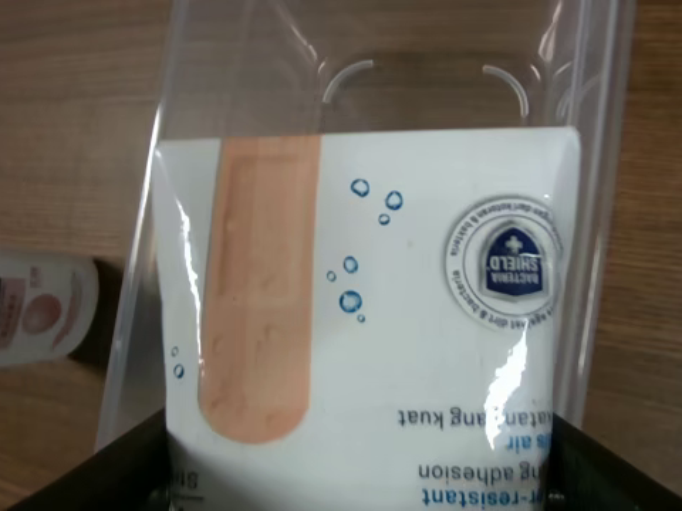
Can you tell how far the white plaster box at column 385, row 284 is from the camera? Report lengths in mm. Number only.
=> 72
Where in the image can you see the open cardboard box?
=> Not in the image
